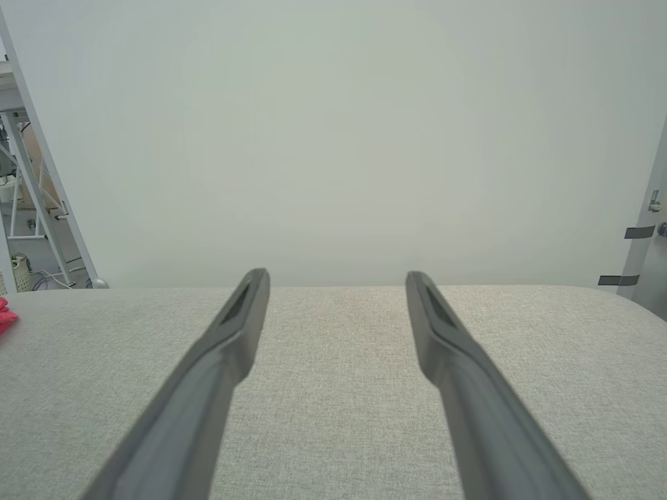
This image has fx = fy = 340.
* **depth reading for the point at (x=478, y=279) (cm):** 67.7
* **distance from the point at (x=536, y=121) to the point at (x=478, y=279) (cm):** 29.6
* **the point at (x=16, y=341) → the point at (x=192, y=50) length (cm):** 53.0
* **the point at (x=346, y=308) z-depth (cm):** 44.9
